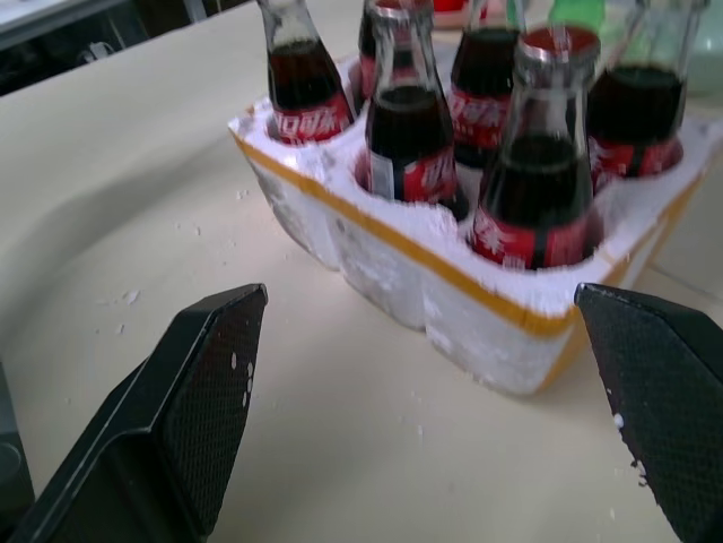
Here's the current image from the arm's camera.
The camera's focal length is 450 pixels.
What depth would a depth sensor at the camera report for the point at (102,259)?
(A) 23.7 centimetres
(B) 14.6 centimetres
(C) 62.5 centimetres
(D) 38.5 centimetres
(D)
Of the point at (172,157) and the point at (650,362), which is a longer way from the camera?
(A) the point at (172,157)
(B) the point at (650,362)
(A)
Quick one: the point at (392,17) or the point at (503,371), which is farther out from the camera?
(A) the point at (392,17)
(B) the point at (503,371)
(B)
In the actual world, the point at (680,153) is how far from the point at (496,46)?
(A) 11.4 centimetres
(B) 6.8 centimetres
(A)
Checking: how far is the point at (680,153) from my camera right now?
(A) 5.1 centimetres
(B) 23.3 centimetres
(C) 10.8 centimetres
(B)
